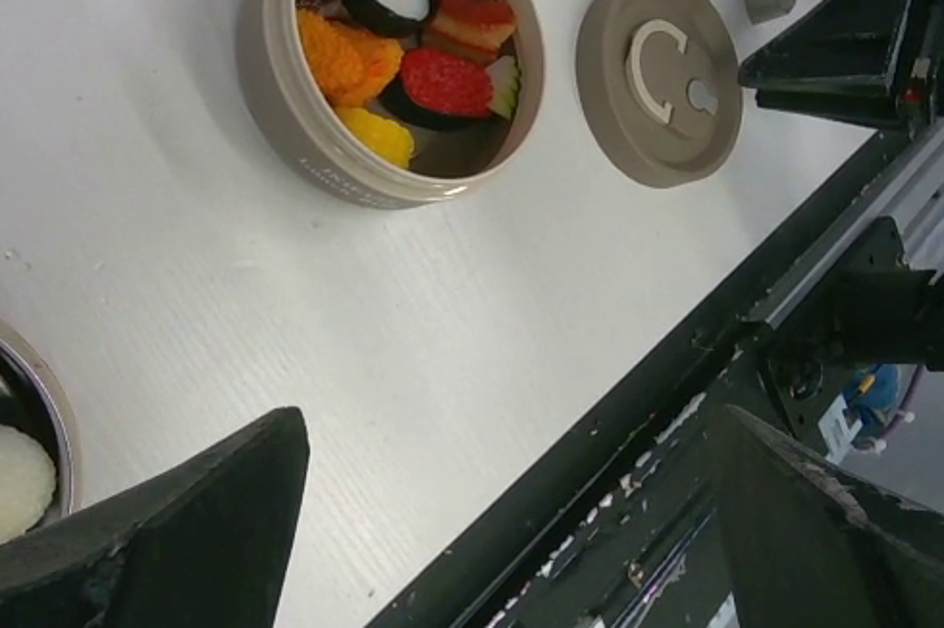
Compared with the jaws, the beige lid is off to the right.
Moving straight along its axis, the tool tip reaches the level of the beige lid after 28.7 centimetres.
